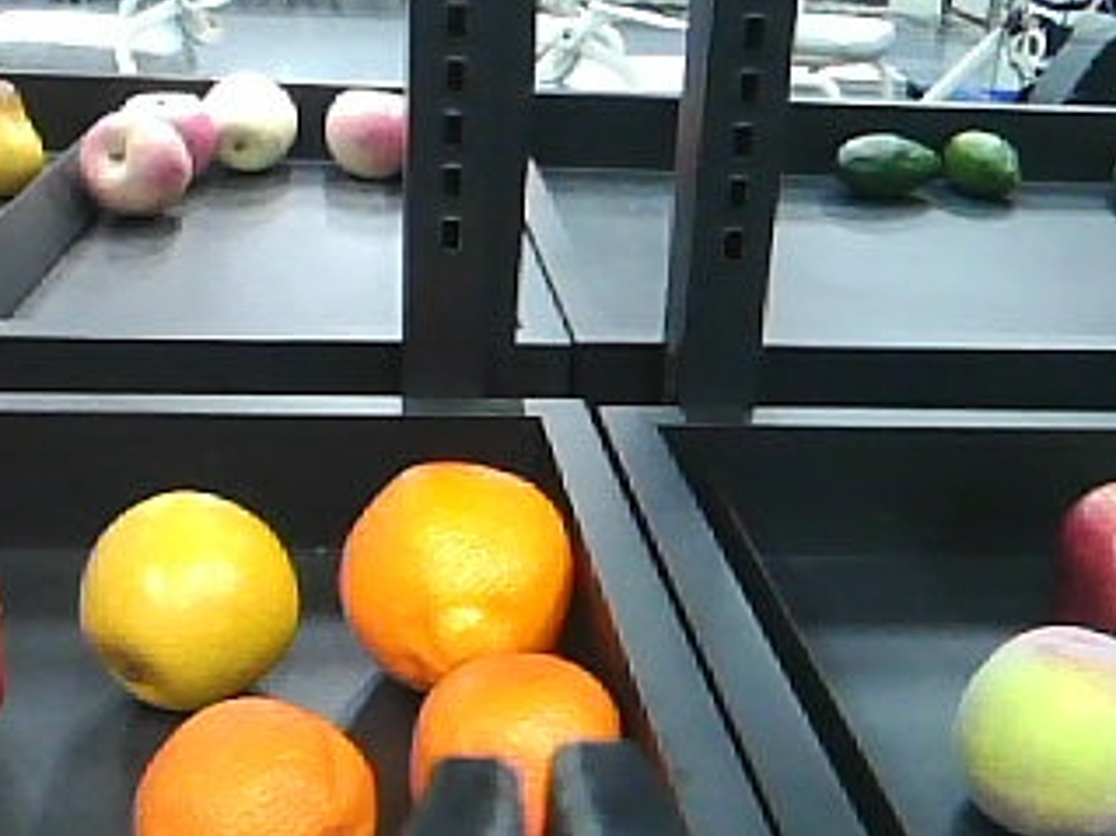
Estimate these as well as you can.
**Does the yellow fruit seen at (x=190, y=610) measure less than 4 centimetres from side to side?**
no

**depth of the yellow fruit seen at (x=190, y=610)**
About 0.64 metres.

